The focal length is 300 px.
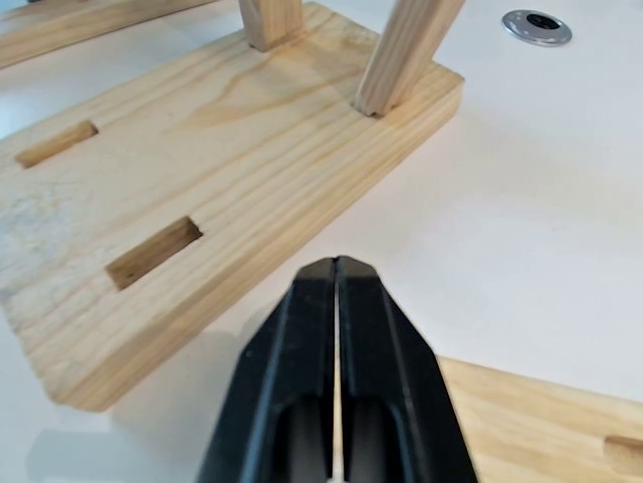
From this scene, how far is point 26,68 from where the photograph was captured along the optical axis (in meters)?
0.219

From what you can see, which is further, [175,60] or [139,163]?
[175,60]

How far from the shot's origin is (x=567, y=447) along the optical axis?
10.5 cm

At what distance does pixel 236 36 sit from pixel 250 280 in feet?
0.549

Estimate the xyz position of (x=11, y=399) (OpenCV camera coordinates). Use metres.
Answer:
(-0.124, 0.057, 0.118)

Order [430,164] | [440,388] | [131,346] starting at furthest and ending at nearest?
[430,164], [131,346], [440,388]

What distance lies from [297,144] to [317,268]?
8.8 cm

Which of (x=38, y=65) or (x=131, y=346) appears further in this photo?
(x=38, y=65)

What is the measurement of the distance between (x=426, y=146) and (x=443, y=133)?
0.060ft

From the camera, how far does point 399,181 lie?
0.177 metres

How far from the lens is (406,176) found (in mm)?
179

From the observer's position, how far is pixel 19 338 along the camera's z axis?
0.334 feet

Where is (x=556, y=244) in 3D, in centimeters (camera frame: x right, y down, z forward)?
(12.0, -0.6, 15.8)

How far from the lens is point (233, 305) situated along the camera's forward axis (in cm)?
13.8

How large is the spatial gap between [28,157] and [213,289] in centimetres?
11.5

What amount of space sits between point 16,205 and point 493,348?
0.211 meters

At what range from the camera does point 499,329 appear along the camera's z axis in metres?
0.136

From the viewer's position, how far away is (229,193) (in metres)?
0.135

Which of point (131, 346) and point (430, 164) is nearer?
point (131, 346)

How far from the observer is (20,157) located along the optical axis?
140mm

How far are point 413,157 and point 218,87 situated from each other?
120 millimetres

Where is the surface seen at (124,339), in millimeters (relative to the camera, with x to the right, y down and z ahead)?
(-68, 28, 103)

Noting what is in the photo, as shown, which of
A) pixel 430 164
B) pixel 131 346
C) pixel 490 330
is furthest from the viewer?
pixel 430 164
